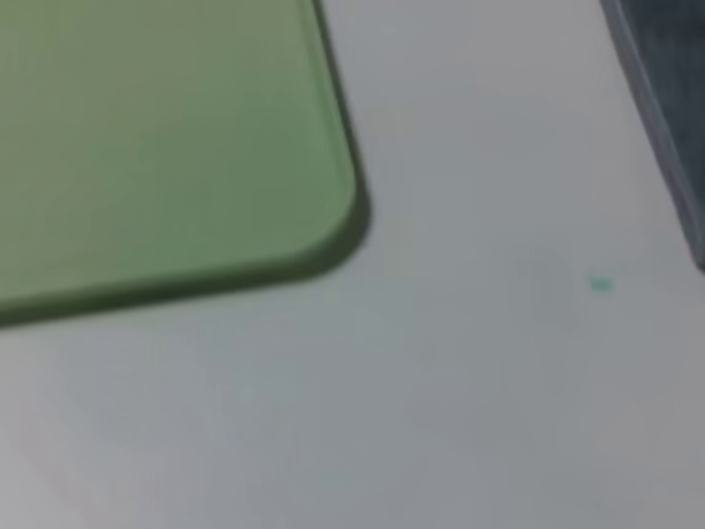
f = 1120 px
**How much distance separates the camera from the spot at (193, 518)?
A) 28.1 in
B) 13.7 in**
B

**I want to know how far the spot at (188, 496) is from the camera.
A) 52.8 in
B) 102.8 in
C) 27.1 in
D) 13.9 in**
D

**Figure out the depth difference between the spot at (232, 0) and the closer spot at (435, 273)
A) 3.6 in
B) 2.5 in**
B

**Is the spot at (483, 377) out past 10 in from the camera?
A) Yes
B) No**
A

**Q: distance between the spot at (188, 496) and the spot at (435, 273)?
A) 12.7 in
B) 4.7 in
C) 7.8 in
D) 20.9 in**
B

